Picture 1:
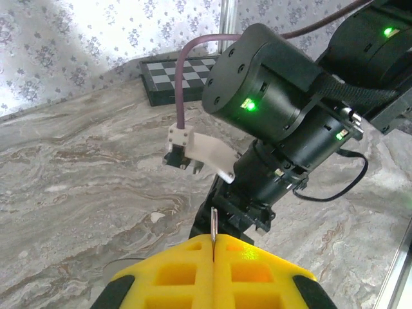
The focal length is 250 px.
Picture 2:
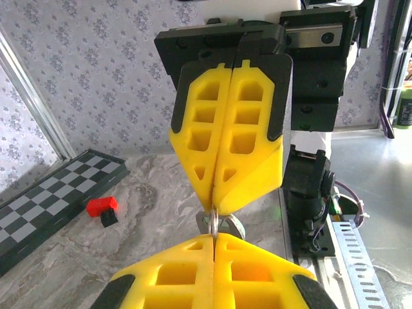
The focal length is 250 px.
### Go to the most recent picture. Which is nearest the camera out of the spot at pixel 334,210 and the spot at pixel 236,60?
spot at pixel 236,60

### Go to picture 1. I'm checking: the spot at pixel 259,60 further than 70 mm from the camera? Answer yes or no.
Yes.

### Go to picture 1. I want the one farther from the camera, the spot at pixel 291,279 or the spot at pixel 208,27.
spot at pixel 208,27

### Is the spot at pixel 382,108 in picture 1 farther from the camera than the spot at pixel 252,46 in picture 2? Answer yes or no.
Yes.

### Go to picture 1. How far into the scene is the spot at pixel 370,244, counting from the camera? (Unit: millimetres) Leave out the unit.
377

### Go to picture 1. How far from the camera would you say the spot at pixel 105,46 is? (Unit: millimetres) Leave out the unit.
651

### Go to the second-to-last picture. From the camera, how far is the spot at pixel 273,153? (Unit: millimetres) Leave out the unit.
215

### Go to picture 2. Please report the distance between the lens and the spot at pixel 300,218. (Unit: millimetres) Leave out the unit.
467

